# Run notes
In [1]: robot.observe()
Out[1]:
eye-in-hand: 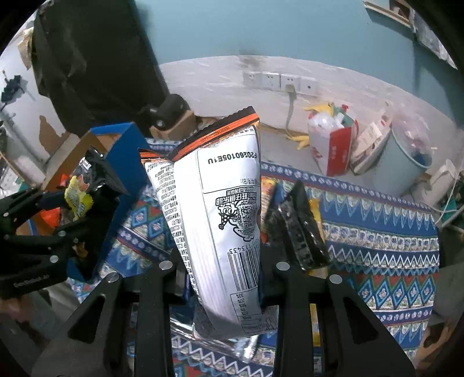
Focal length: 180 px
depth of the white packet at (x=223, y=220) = 7.6 centimeters.
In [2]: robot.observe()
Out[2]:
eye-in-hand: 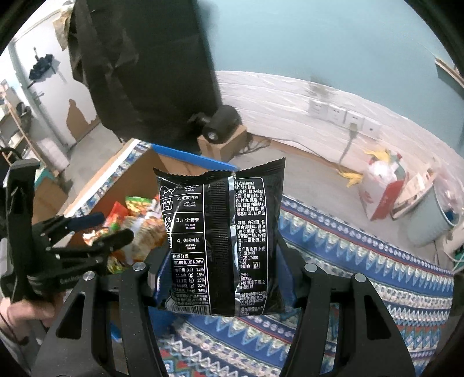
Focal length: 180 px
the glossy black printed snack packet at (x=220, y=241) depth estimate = 9.2 centimeters.
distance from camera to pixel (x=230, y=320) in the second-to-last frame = 7.4 centimeters.
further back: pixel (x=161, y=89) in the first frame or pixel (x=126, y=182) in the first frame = Pixel (x=161, y=89) in the first frame.
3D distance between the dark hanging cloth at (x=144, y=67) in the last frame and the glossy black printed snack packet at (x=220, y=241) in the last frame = 71.8 centimeters.
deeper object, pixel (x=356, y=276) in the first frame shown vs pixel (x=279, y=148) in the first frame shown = Pixel (x=279, y=148) in the first frame shown.
